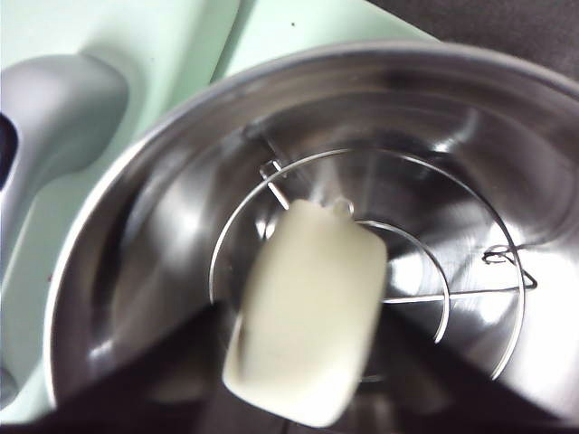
<question>To point the jaws dead-on at the smooth cream bun at (308, 298), how much should they move horizontally and vertically in the gripper's frame? A rough figure will do.</question>
<answer>right 0 cm and up 2 cm</answer>
<question>Measure the sideways offset of the steel pot at (136, 199) from the jaws. A rough figure will do.</question>
<answer>left 4 cm</answer>
<question>How far should the hand move laterally to line up with the chrome handle at (54, 117)? A rough figure will do.</question>
<answer>left 7 cm</answer>
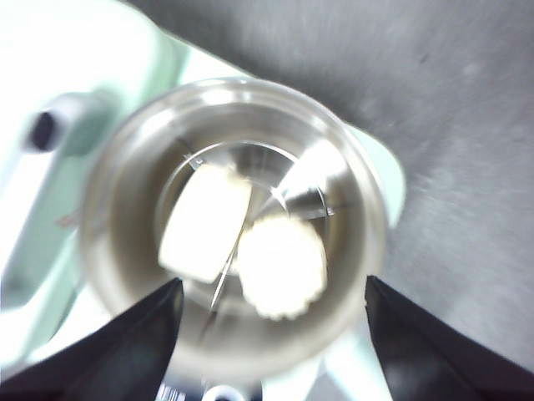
<question>Measure the sideways offset of the smooth cream bun at (205, 220) from the jaws. A rough figure will do.</question>
<answer>left 4 cm</answer>
